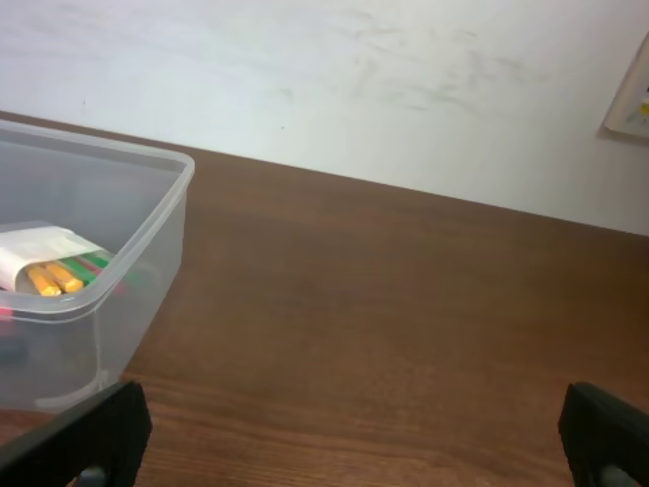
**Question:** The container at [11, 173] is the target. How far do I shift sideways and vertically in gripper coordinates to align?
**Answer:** left 0.274 meters / down 0.023 meters

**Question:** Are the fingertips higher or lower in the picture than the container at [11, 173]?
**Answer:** lower

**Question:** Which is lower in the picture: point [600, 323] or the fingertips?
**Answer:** the fingertips

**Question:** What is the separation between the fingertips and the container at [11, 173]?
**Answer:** approx. 0.381 meters

